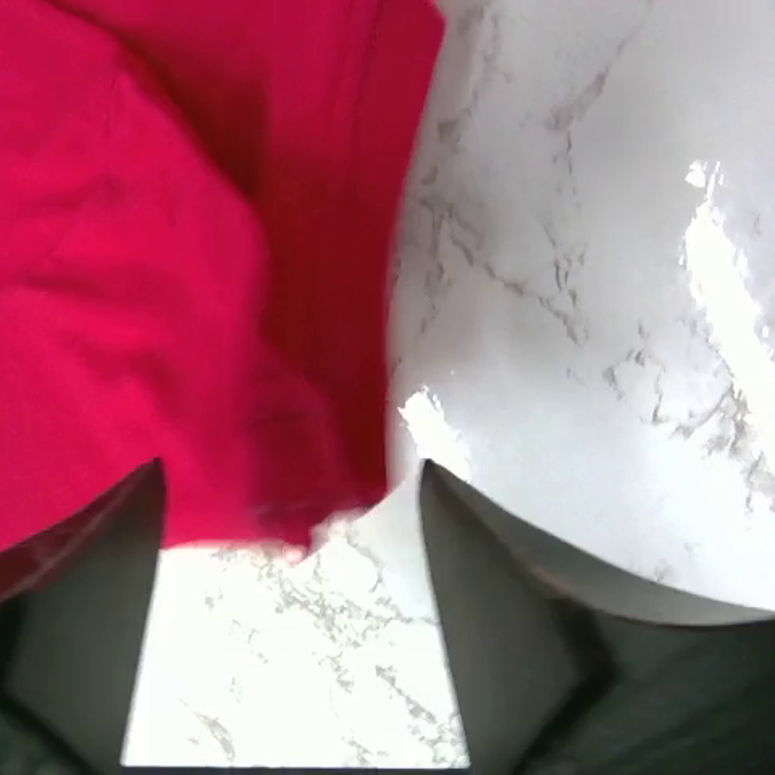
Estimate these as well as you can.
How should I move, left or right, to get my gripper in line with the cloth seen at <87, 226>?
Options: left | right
left
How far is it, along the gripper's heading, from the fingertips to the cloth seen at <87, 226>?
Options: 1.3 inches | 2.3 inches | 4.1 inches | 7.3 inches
4.1 inches
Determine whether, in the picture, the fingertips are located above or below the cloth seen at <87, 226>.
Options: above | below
below
